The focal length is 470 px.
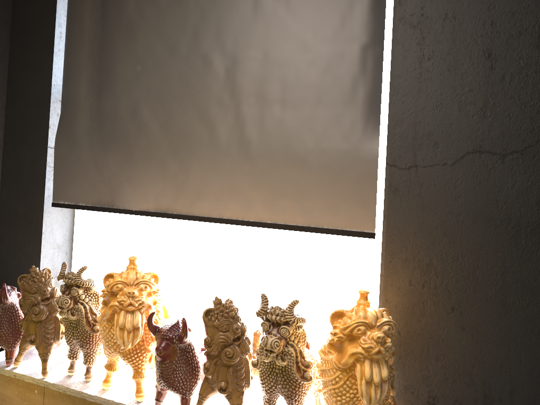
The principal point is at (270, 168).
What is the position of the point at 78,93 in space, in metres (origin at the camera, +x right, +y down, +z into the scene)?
(-1.28, -0.51, 3.11)

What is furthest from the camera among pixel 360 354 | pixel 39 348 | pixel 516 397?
pixel 39 348

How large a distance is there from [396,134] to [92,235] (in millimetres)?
3135

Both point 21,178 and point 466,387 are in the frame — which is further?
point 21,178

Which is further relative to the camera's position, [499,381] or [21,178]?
[21,178]

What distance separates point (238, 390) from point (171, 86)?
1746mm

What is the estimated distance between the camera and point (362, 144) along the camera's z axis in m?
2.37

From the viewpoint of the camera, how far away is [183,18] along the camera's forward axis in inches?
111

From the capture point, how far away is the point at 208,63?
108 inches

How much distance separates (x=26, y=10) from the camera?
131 inches

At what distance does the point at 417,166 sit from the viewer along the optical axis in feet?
6.76

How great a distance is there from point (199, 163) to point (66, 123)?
42.7 inches

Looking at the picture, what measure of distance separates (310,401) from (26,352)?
147cm

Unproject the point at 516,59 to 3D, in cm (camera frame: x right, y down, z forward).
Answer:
(102, -45, 193)

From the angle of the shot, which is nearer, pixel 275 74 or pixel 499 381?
pixel 499 381

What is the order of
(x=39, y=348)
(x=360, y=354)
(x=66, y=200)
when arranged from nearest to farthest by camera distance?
(x=360, y=354), (x=39, y=348), (x=66, y=200)

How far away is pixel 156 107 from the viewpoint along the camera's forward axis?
2.86 metres

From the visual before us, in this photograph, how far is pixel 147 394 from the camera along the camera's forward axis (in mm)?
2188

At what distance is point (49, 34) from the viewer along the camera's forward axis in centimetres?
324

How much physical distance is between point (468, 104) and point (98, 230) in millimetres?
3449

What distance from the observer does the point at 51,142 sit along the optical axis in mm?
3232

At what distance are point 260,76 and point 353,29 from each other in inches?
22.0

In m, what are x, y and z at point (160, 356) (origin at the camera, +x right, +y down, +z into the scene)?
(-0.46, 0.79, 1.95)
